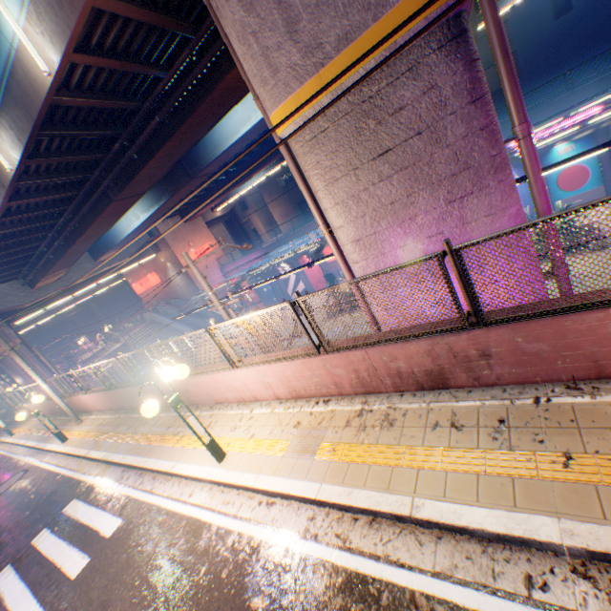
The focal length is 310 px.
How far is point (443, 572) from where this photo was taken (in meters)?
3.09

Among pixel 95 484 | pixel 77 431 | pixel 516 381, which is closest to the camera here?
pixel 516 381

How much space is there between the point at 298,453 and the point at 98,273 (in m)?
31.9

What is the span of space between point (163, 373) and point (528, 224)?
6.11m

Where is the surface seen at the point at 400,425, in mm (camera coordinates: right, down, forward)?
(1461, 1843, 4699)

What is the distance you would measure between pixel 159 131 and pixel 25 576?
13357mm

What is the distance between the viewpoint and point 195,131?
1209cm

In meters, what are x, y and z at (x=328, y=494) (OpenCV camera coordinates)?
(0.33, 2.64, 4.29)

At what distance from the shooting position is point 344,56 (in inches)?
177

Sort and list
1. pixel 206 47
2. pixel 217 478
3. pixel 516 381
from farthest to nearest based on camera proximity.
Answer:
pixel 206 47 → pixel 217 478 → pixel 516 381

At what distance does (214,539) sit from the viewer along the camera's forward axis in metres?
4.85

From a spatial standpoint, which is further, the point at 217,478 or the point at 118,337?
the point at 118,337

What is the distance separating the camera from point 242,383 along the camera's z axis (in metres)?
7.32

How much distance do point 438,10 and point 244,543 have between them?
7.71 metres

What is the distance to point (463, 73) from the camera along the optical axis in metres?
4.10

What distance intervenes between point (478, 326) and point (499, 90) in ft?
169

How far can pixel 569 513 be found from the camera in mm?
2844

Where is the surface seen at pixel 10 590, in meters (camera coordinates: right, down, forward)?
(-6.07, 5.87, 6.29)

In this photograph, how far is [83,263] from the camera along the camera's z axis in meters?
27.8

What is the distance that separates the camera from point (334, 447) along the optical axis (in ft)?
16.3

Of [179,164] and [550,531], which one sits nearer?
[550,531]

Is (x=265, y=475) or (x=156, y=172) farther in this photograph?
(x=156, y=172)

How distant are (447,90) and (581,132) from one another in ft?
74.1
